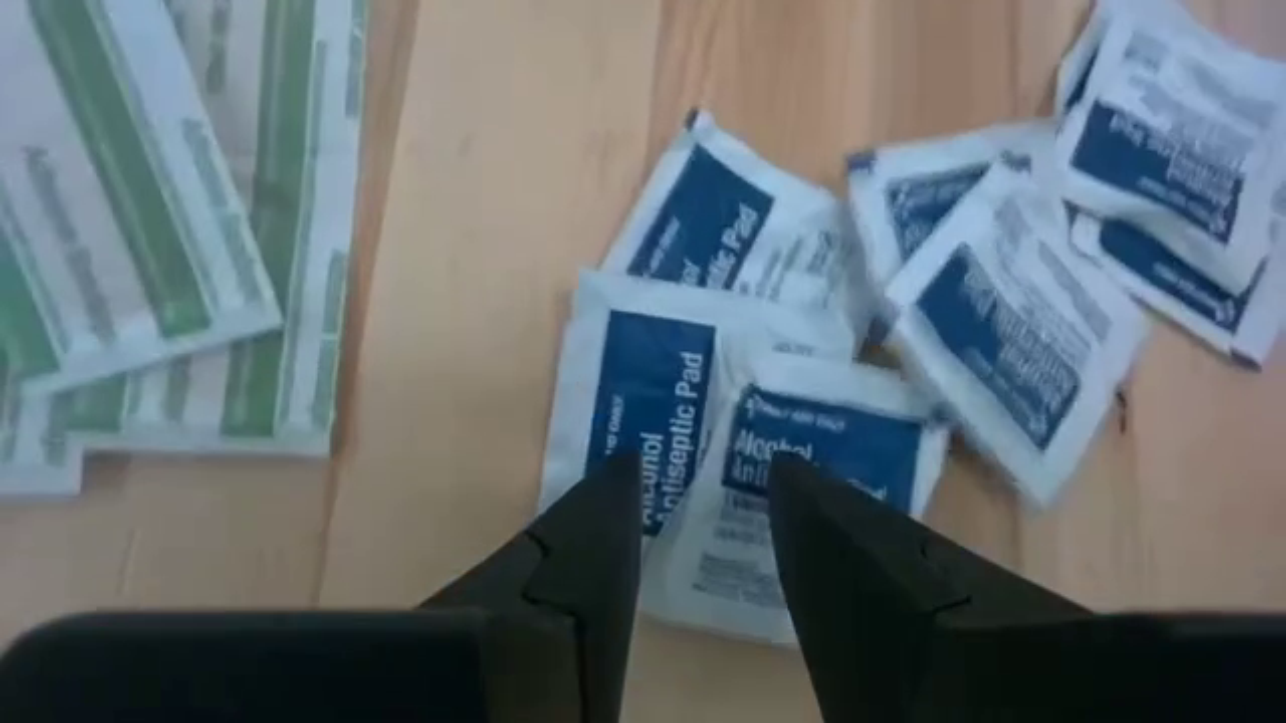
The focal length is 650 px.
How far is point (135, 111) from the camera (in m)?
0.098
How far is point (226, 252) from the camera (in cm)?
10.1
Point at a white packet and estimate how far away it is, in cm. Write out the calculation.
Pixel: (1019, 330)
Opposite edges: (932, 235), (1104, 413)
Size in the image = sqrt((1104 - 932)**2 + (413 - 235)**2) = 248 px
True size ~ 5.1 cm
Depth = focal length * true size / size in the image = 650 * 5.1 / 248 = 13.4 cm
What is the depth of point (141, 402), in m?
0.098
